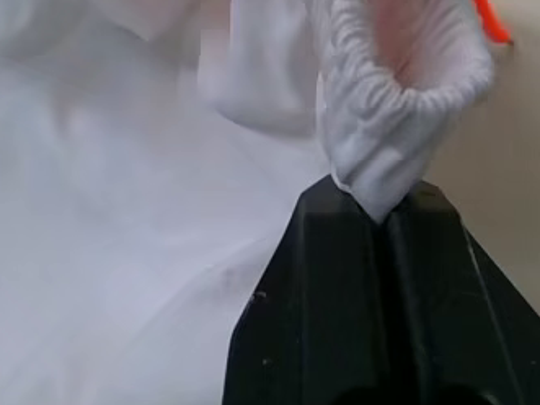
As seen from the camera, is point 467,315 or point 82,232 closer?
point 467,315

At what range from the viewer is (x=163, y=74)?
0.204m

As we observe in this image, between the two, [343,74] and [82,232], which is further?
[82,232]

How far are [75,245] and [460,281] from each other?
0.154m

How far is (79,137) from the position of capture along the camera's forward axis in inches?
8.51

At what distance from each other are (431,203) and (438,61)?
1.8 cm

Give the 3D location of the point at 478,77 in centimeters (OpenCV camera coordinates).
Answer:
(2.4, -1.4, 7.1)

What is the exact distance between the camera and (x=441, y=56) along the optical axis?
77 mm

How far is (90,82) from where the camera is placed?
223mm

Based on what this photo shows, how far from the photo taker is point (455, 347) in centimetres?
6.2

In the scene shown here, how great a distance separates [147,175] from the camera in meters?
0.195

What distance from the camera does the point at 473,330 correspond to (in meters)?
0.064

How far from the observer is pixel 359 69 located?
0.070 metres

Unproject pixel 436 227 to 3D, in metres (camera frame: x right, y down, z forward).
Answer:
(0.018, 0.003, 0.070)

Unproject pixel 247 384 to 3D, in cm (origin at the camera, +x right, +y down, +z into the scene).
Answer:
(-0.2, 1.7, 6.2)

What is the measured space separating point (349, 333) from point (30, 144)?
7.43 inches

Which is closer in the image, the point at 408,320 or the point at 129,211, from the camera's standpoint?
the point at 408,320

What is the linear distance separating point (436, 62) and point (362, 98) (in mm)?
14

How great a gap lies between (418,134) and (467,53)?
1.3cm

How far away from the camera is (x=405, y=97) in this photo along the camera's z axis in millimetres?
68

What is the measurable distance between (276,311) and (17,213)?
17.3cm
